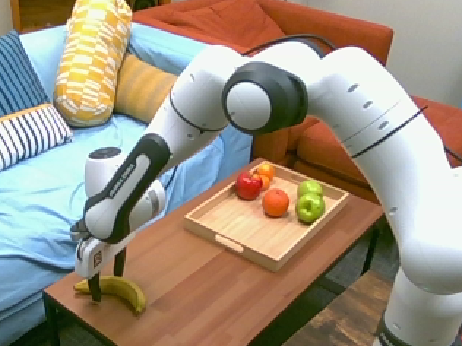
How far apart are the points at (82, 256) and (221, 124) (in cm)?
41.9
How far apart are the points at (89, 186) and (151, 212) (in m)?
0.142
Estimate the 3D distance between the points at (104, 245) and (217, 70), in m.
0.493
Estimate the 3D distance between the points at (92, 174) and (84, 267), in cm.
19.8
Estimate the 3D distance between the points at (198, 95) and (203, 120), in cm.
4.3
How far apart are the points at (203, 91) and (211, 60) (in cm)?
4.8
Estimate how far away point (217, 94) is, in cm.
90.9
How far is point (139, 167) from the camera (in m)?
0.993
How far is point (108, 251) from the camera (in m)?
1.259
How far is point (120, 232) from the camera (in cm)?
106.6
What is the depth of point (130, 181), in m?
1.011
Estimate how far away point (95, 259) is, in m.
1.217
